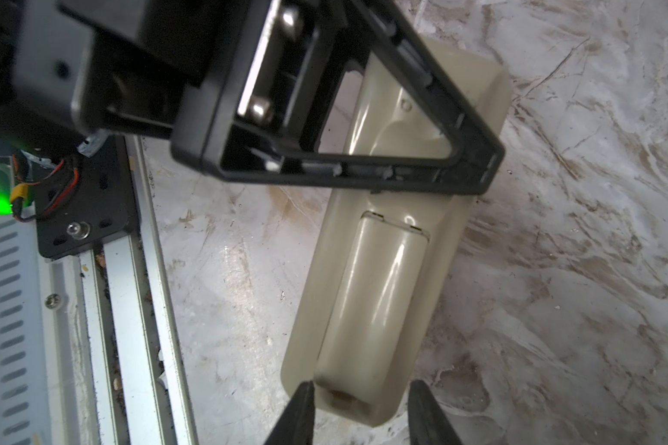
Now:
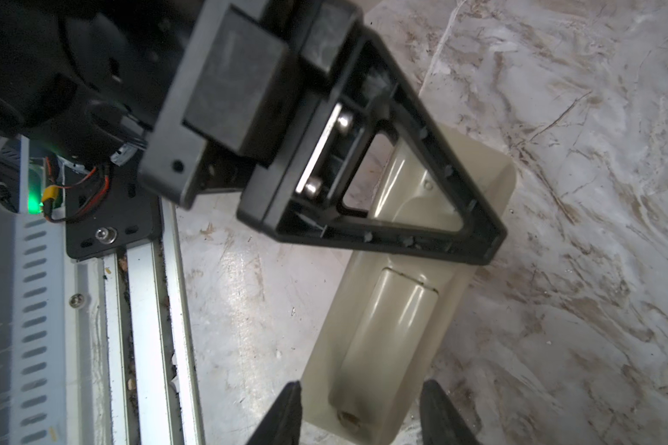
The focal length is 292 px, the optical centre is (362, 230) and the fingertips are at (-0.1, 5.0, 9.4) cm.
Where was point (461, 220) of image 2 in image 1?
[449, 144]
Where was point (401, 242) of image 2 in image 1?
[378, 175]
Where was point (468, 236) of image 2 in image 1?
[458, 159]
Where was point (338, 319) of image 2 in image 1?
[318, 285]
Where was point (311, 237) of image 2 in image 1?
[266, 174]
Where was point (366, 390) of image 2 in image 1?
[356, 363]
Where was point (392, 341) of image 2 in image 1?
[379, 303]
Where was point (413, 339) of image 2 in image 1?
[403, 298]
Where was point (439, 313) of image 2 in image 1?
[432, 264]
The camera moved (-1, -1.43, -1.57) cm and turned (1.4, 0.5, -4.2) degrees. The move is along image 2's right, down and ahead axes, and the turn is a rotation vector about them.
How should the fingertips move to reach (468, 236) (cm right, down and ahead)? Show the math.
In image 1: (458, 159)
Lens distortion: small, but non-square pixels can throw off triangulation
Estimated depth ≈ 10.3 cm
Right of the camera = (x - centre x) · depth / focal length = (468 - 362) · 10.3 / 292 = 3.7 cm
Down from the camera = (y - centre y) · depth / focal length = (236 - 230) · 10.3 / 292 = 0.2 cm
From the fingertips = (right, down, depth) - fingertips = (3.7, 0.2, 10.3) - (-0.1, 5.0, 9.4) = (3.8, -4.8, 0.9) cm
Would closing now pinch that exact spot? no
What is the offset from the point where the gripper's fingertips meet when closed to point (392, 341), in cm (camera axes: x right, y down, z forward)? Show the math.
In image 1: (379, 303)
Lens distortion: small, but non-square pixels can throw off triangulation
Estimated depth ≈ 11.1 cm
Right of the camera ≈ 1.2 cm
Down from the camera ≈ 4.0 cm
From the fingertips = (right, down, depth) - fingertips = (1.2, 4.0, 11.1) - (-0.1, 5.0, 9.4) = (1.3, -1.0, 1.7) cm
Would closing now pinch that exact spot? no
